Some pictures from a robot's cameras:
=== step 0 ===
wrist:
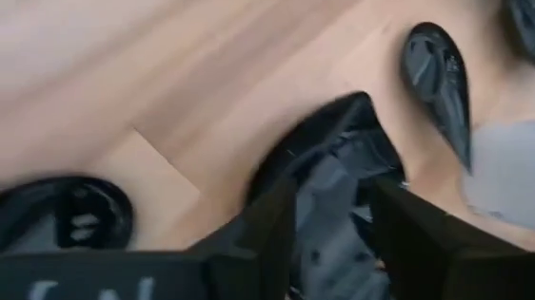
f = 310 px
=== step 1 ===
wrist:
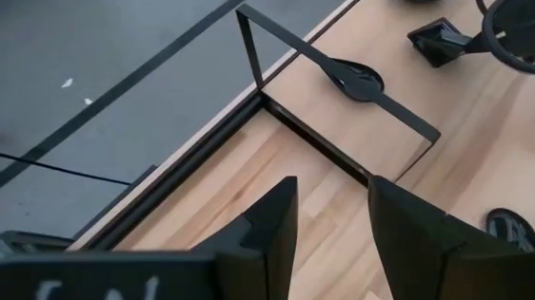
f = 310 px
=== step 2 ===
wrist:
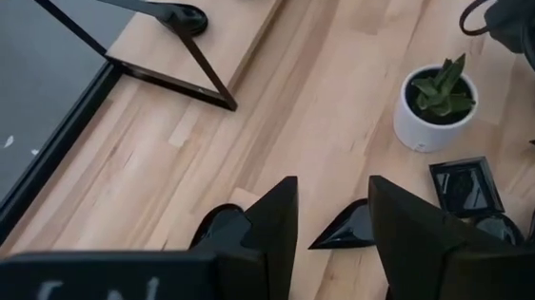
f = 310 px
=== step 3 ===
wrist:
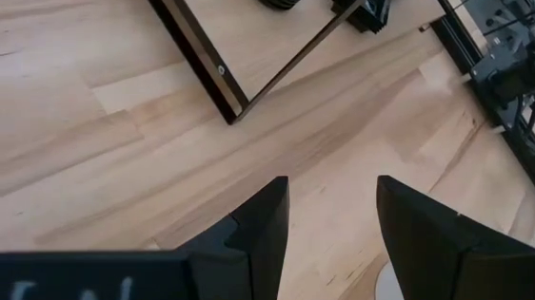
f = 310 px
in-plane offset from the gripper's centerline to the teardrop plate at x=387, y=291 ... Right: 6.6 centimeters and down: 18.3 centimeters.
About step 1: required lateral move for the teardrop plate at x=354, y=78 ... Right.
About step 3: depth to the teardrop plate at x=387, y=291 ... 29.4 centimeters.
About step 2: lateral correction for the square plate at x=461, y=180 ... Right.
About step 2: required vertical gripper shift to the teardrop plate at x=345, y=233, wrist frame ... Down: 15.0 centimeters.
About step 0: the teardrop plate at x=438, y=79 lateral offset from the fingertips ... Right: 7.2 centimeters.
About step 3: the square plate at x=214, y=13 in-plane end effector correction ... Left: 8.5 centimeters and up: 6.7 centimeters.
